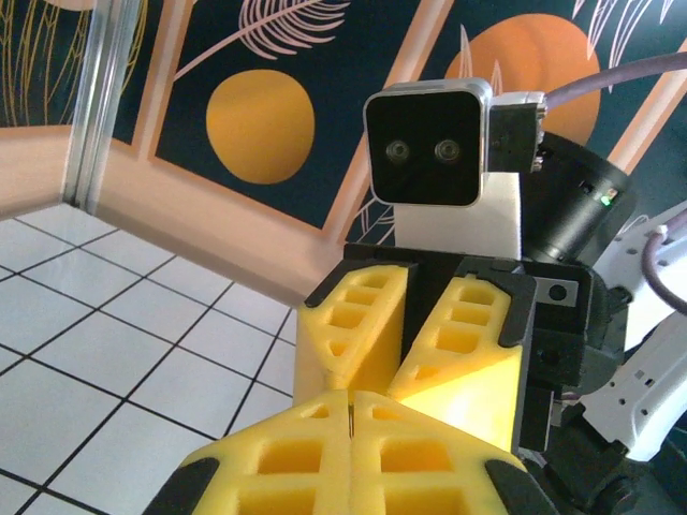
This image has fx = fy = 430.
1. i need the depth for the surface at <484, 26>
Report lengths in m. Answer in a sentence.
The surface at <484, 26> sits about 0.595 m away.
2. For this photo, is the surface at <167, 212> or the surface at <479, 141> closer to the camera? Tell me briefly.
Going with the surface at <479, 141>.
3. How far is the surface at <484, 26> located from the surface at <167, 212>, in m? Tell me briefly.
Close to 0.578 m.
